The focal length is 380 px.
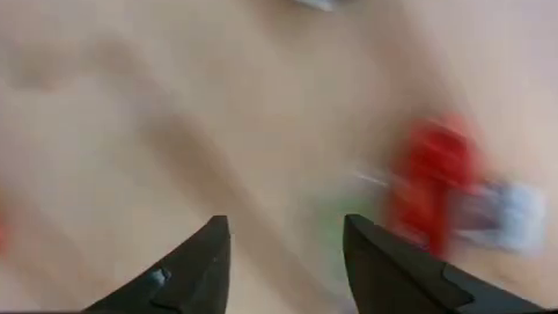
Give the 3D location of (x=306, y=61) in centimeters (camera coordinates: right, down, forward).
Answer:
(1.1, -4.0, 16.0)

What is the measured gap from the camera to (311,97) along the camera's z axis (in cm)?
16.2

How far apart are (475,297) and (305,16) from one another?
126mm

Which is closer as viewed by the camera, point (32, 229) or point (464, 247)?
point (32, 229)

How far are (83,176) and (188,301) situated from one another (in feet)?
0.376

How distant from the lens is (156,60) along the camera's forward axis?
14.9 cm

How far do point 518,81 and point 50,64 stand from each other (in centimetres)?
20.1

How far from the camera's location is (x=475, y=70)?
0.173m

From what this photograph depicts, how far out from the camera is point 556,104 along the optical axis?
0.183 meters

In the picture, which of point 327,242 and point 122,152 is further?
point 327,242

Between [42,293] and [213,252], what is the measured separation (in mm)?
125

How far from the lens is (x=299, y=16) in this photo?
15.6 centimetres

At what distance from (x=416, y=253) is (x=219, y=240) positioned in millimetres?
43

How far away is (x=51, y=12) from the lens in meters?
0.140

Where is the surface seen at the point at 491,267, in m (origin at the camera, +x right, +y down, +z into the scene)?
(0.106, 0.055, 0.191)

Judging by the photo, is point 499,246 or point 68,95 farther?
point 499,246

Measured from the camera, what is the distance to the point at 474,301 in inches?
2.42

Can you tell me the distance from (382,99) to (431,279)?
4.37 inches

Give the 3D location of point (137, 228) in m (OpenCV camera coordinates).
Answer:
(-0.061, 0.031, 0.158)

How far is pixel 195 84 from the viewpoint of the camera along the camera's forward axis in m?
0.153

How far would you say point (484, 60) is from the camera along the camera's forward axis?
173 millimetres
